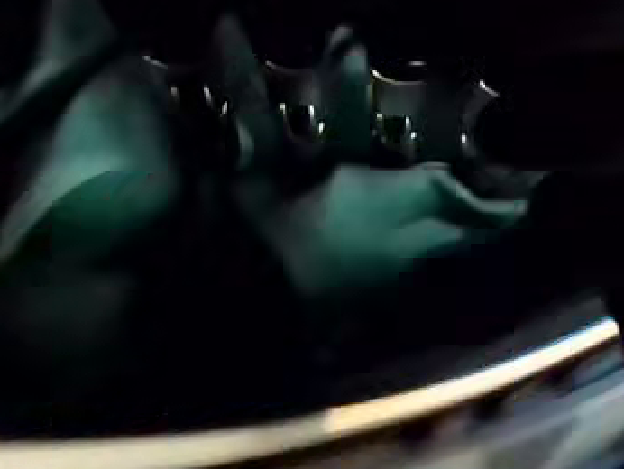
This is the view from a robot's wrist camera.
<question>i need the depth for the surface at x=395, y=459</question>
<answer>10.4 cm</answer>
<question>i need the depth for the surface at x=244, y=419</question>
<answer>9.7 cm</answer>
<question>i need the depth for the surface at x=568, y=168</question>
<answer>7.4 cm</answer>
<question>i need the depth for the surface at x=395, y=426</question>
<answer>10.4 cm</answer>
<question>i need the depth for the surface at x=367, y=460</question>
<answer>10.3 cm</answer>
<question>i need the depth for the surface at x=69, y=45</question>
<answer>15.2 cm</answer>
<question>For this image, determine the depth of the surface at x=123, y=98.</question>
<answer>15.6 cm</answer>
